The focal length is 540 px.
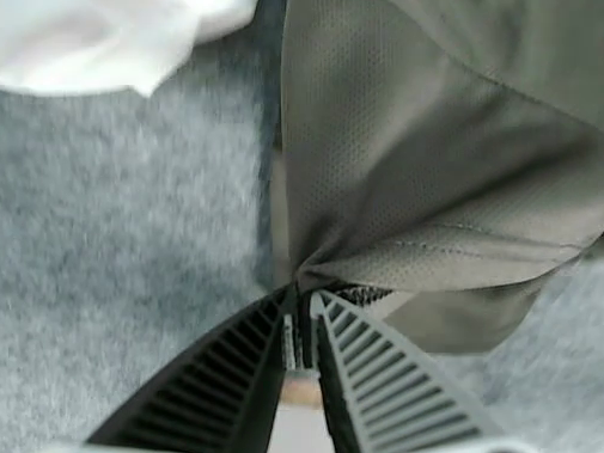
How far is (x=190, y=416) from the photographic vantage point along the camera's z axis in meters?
0.09

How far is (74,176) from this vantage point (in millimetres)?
217

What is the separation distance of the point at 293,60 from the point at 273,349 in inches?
4.05

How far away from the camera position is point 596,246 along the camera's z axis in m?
0.21

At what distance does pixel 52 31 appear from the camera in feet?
0.51

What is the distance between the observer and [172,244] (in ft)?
0.74

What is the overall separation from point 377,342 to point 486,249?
0.09 meters

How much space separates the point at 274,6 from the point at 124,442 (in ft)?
0.52

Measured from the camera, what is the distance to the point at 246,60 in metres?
0.20

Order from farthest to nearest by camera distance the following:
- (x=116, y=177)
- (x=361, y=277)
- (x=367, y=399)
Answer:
(x=116, y=177), (x=361, y=277), (x=367, y=399)

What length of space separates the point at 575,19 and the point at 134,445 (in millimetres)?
187

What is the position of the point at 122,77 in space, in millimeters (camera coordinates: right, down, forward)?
(-59, -49, 182)

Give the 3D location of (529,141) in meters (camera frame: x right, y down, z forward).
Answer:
(0.081, -0.030, 0.190)

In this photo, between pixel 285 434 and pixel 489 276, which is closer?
pixel 489 276

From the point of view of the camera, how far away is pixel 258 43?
0.20 metres

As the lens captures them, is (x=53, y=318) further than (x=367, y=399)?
Yes

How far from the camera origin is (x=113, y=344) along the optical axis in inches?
9.54

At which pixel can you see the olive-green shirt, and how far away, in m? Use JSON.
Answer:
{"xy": [451, 170], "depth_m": 0.185}
